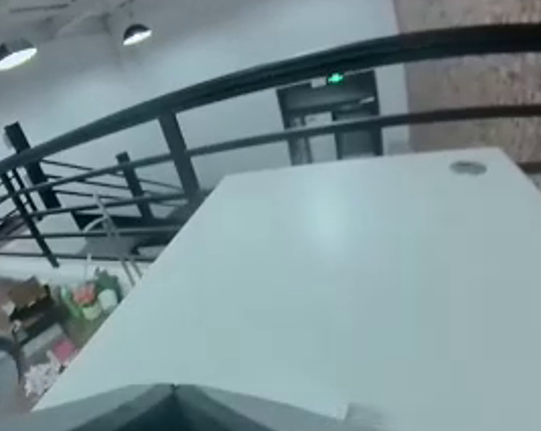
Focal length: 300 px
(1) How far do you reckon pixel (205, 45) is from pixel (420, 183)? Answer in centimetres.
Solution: 630 centimeters
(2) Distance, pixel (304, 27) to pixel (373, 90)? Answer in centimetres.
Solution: 185 centimeters
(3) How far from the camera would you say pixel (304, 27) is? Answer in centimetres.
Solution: 525 centimeters
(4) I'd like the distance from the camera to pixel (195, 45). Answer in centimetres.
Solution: 568 centimeters
